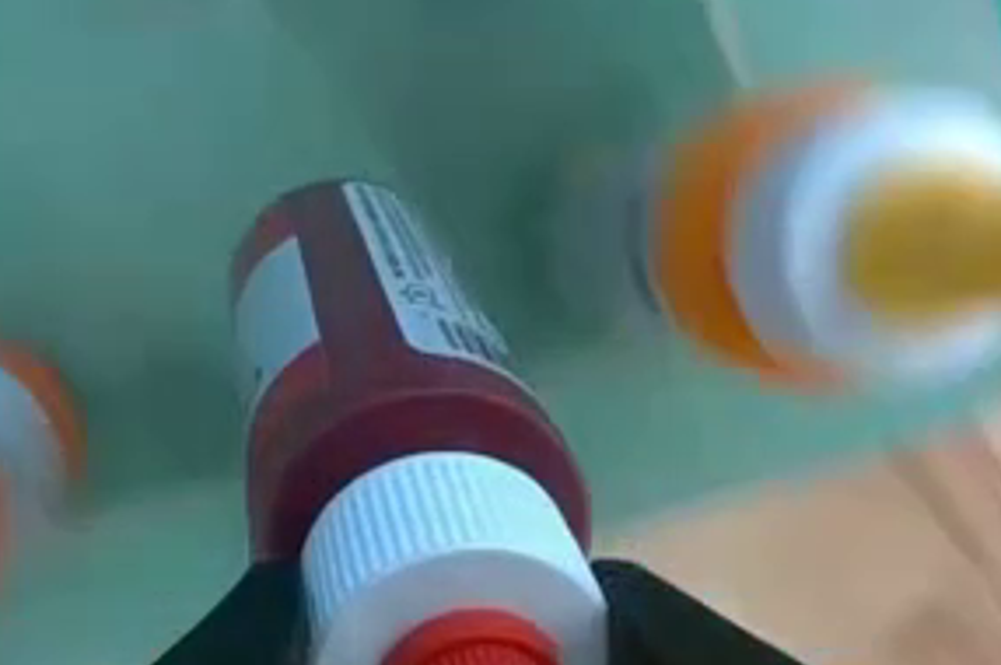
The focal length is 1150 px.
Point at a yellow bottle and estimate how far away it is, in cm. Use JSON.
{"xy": [852, 239], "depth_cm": 10.8}
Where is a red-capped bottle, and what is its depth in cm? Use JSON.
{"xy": [418, 484], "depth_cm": 10.0}
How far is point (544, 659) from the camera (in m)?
0.092
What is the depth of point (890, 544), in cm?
21.7
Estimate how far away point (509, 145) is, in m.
0.200
